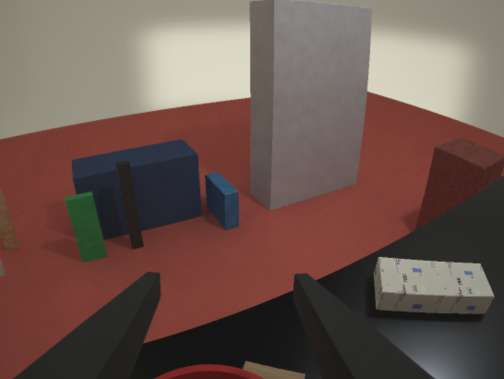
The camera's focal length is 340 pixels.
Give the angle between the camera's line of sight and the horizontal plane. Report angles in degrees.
28°.
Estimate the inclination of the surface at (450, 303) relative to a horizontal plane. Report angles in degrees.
90°.
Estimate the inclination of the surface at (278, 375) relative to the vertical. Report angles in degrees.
90°.
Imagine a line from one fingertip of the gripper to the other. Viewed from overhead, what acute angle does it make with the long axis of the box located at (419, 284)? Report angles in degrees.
16°.
